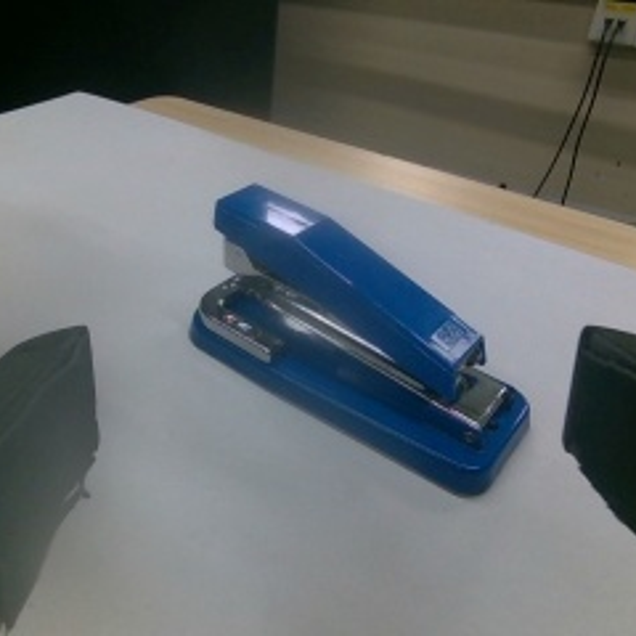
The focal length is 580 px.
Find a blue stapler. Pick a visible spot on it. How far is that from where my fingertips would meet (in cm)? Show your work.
Where the fingertips would meet: pixel (323, 350), depth ≈ 11.2 cm
Blue stapler: pixel (319, 321), depth ≈ 21.5 cm
Forward = object depth - fingertip depth = 21.5 - 11.2 = 10.3 cm
Right of the fingertips ≈ 0.7 cm
Down from the fingertips ≈ -0.5 cm
Total distance = √(forward² + right² + down²) = √(10.3² + 0.7² + (-0.5)²) = 10.3 cm
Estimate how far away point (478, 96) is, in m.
1.33
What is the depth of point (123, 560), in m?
0.17
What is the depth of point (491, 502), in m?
0.18
